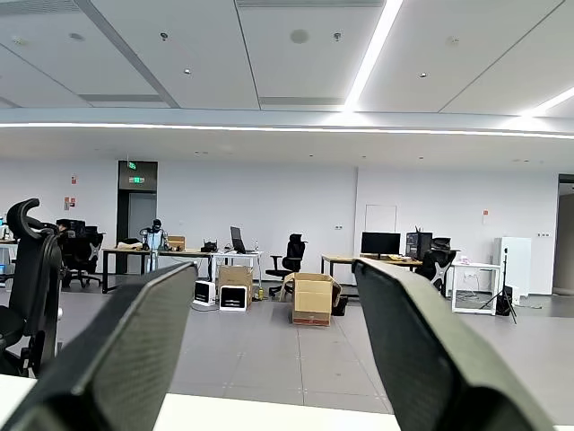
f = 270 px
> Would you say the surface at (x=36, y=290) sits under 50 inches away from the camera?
yes
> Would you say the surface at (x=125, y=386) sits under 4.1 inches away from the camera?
yes
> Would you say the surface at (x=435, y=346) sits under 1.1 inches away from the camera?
no
